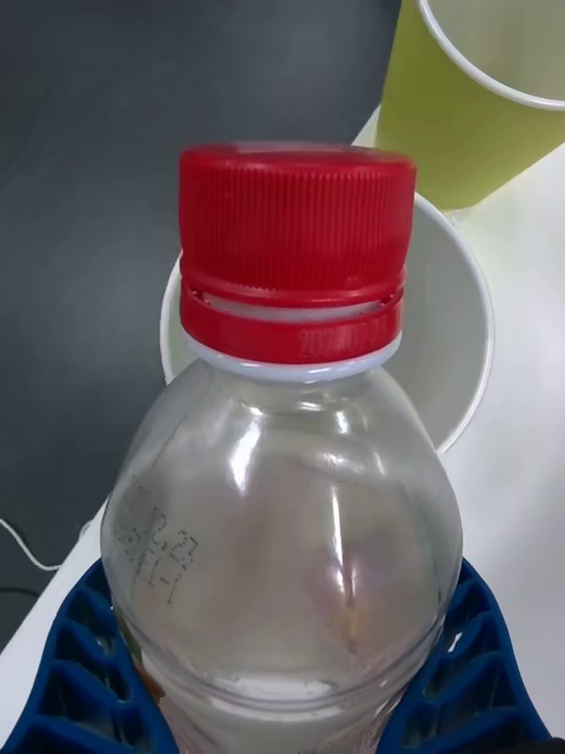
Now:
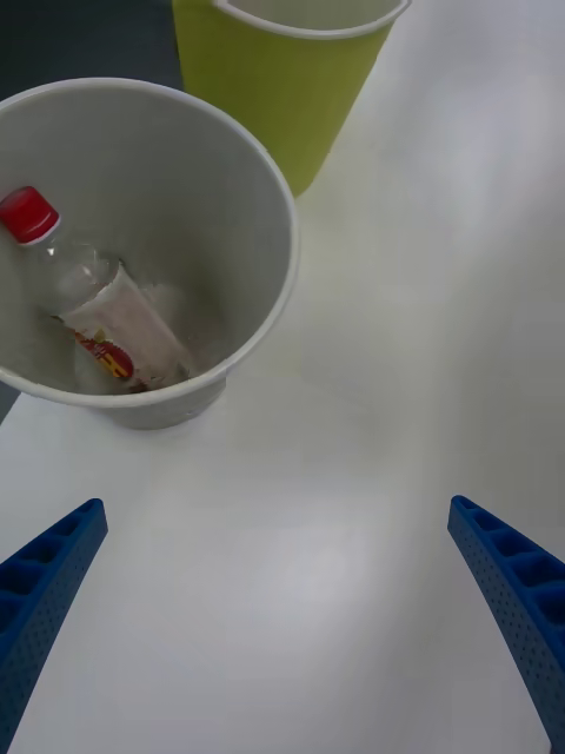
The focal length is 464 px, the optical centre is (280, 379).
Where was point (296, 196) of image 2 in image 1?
[472, 201]
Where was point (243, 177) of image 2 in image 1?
[446, 264]
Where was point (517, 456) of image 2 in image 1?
out of view
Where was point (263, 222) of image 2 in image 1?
[456, 310]
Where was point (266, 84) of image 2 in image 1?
[485, 133]
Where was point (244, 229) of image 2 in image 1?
[430, 297]
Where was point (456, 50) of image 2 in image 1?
out of view
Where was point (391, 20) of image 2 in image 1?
out of view
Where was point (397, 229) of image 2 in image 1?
out of view
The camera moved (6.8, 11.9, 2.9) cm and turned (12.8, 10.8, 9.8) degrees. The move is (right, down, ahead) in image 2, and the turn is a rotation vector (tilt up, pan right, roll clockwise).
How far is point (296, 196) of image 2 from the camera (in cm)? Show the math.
In image 1: (472, 201)
Lens distortion: small
Corrected for the turn = (472, 201) rotated by (-12.8, -10.8, -9.8) degrees = (347, 299)
Disparity in y = 299 - 196 = 103 px
Pixels from centre = 299 - 379 = -80 px
Depth = (focal length * move down - pixels from centre * move ahead) / disparity = (464 * 11.9 - (-80) * 2.9) / 103 = (5521.6 - (-232)) / 103 = 5753.6 / 103 = 55.9 cm
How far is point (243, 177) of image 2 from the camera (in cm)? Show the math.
In image 1: (446, 264)
Lens distortion: small
Corrected for the turn = (446, 264) rotated by (-12.8, -10.8, -9.8) degrees = (337, 355)
Disparity in y = 355 - 177 = 178 px
Pixels from centre = 355 - 379 = -24 px
Depth = (focal length * move down - pixels from centre * move ahead) / disparity = (464 * 11.9 - (-24) * 2.9) / 178 = (5521.6 - (-69.6)) / 178 = 5591.2 / 178 = 31.4 cm
